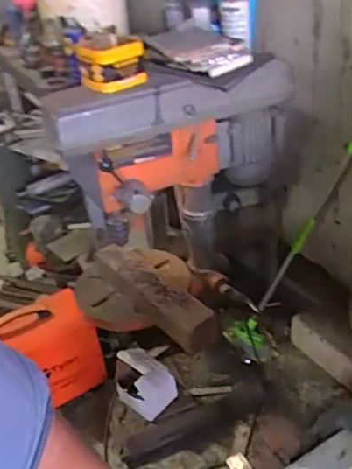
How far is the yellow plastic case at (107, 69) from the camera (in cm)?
117.3
